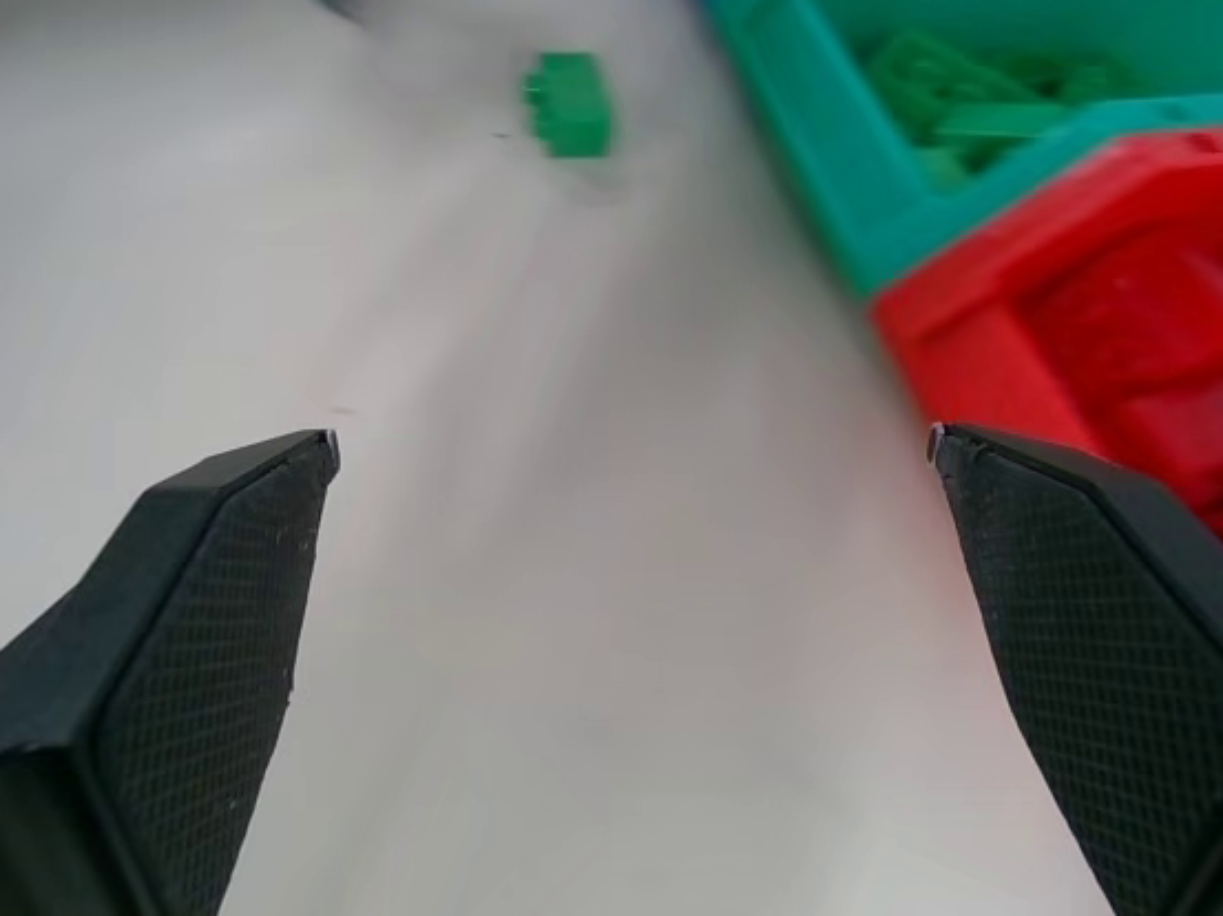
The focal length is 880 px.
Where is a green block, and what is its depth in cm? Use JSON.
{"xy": [562, 91], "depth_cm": 26.0}
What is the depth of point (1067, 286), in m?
0.193
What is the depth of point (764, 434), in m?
0.219
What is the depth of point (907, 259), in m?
0.205
